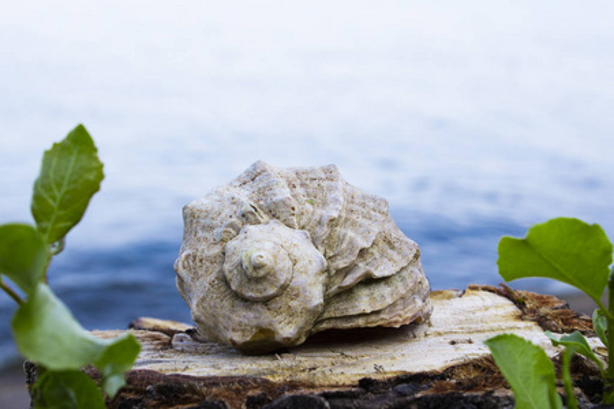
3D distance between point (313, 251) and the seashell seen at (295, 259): 0.4in.
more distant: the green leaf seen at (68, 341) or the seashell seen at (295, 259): The seashell.
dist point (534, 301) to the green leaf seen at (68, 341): 11.1in.
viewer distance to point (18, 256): 10.3in.
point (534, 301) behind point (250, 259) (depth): 3.5in.
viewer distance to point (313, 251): 16.2in.
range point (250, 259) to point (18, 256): 5.5in.
